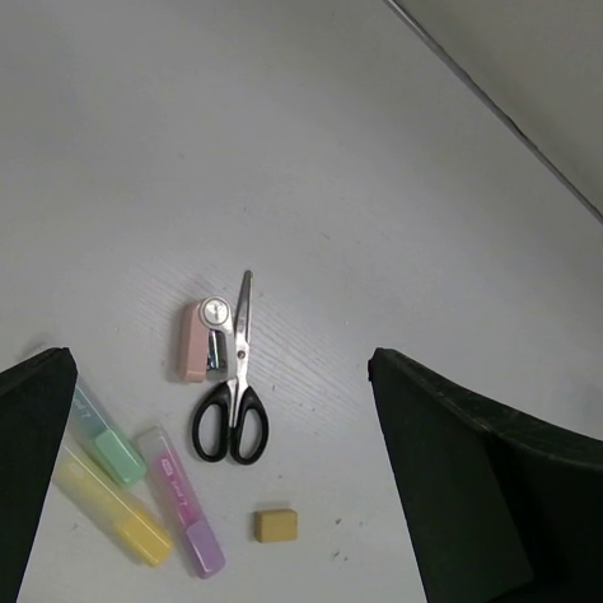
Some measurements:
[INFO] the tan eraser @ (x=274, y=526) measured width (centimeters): 2.6
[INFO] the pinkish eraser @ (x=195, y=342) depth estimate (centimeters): 37.2
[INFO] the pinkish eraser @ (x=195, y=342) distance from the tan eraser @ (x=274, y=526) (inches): 6.3
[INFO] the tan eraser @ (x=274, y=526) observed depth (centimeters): 39.2
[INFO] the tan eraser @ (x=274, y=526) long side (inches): 1.5
